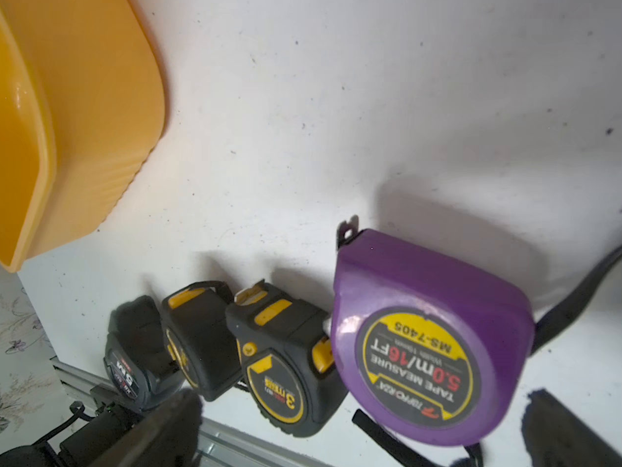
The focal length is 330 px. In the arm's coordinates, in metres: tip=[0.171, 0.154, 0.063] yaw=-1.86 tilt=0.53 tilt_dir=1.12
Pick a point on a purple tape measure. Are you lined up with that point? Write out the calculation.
Purple tape measure: pixel (427, 339)
Where the gripper would land: (392, 353)
Offset right in the image ≈ 0.012 m
Offset up in the image ≈ 0.010 m
Image right, in the arm's axes = (cos(yaw), sin(yaw)) = (cos(-1.86), sin(-1.86)) = (-0.285, -0.958)
Image up, in the arm's axes = (-sin(yaw), cos(yaw)) = (0.958, -0.285)
Move = offset right * image right + offset up * image up = 0.012 * (-0.285, -0.958) + 0.010 * (0.958, -0.285) = (0.006, -0.014) m
Goal = tip + move = (0.171, 0.154) + (0.006, -0.014) = (0.177, 0.140) m
Distance to move = sqrt(0.006^2 + (-0.014)^2) = 0.015 m
Lined up (within 0.02 m)? 0.015 < 0.02, so yes
